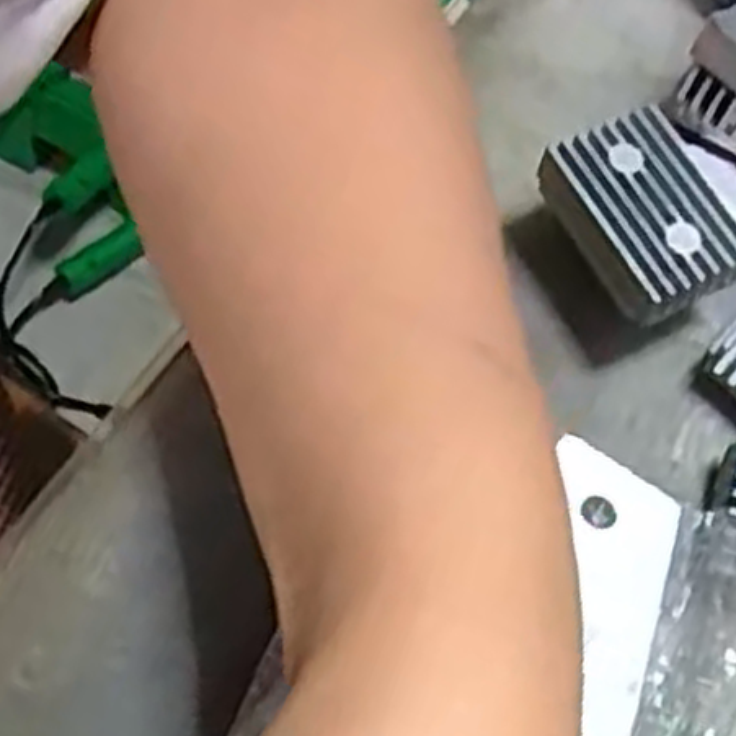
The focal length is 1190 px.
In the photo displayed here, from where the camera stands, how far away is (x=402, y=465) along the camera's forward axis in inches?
6.59

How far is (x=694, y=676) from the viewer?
233 mm

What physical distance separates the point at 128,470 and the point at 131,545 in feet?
0.053

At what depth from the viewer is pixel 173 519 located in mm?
251

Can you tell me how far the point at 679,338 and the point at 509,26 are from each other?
0.102 metres

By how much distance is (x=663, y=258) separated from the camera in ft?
0.839

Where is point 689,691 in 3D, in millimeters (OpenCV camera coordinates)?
(63, 63, 232)

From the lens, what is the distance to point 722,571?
24.3cm

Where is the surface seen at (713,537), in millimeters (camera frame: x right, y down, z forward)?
(72, 35, 247)

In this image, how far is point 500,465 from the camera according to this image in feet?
0.563

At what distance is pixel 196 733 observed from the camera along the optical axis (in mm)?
233

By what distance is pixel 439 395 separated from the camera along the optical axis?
17.6cm

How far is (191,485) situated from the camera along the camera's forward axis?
25.3 cm

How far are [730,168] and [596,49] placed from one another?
2.25 inches

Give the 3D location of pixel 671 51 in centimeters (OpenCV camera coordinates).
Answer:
(8.2, -8.6, 31.6)
